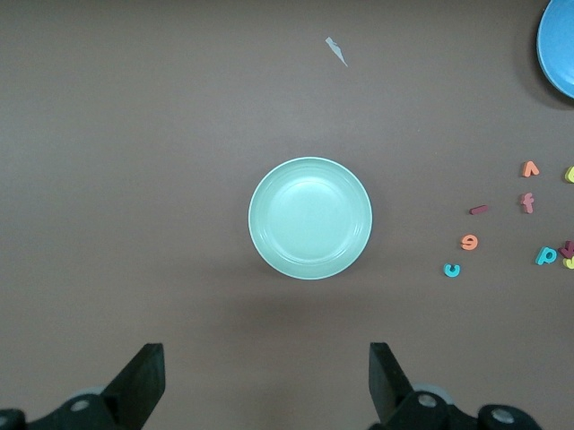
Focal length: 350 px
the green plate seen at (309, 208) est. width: 196 mm
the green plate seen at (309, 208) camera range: 570 mm
